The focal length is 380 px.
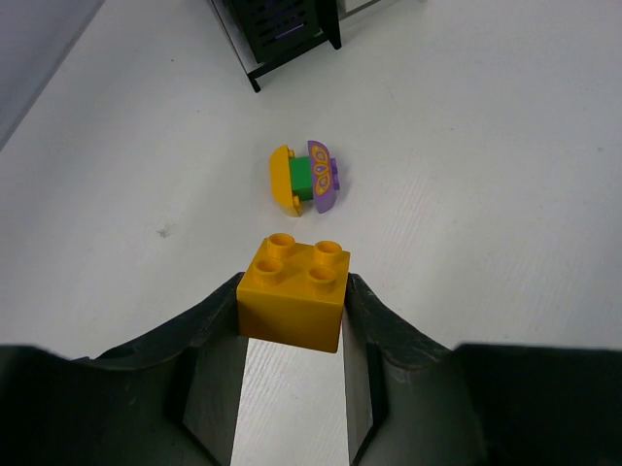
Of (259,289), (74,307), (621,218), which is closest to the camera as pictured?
(259,289)

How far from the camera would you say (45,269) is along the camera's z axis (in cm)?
40.5

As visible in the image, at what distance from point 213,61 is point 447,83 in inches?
10.31

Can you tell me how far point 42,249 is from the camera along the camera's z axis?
412mm

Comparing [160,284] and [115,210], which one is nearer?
[160,284]

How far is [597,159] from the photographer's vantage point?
0.337m

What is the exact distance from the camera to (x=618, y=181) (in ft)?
1.081

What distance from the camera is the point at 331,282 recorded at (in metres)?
0.110

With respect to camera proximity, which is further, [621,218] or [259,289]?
[621,218]

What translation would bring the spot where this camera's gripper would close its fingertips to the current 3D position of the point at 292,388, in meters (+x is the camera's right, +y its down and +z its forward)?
(-0.008, 0.114, 0.183)

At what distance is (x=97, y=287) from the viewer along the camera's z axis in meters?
0.389

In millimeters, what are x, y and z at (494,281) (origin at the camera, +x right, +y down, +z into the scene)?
(161, 36, 326)

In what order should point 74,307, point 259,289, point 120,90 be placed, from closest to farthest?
point 259,289
point 74,307
point 120,90

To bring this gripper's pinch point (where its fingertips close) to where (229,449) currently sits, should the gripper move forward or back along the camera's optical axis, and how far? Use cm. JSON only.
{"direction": "back", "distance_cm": 4.1}

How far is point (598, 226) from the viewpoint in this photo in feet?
1.060

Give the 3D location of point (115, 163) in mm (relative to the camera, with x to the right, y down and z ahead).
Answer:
(-216, -85, 424)

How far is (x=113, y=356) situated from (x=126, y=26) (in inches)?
21.10

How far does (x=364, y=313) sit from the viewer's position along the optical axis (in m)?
0.101

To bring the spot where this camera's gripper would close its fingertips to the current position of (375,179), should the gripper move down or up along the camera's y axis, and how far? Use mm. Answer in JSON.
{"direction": "up", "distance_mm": 75}

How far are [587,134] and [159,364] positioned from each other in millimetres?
416

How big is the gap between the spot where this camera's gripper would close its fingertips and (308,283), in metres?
0.040

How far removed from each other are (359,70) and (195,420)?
40.0 cm

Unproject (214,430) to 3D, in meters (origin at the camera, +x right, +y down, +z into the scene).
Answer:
(-0.022, 0.045, 0.089)

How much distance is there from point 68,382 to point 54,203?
46.6cm

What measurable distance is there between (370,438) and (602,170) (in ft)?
1.236

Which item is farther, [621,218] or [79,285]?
[79,285]

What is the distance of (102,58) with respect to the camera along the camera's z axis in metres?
0.468
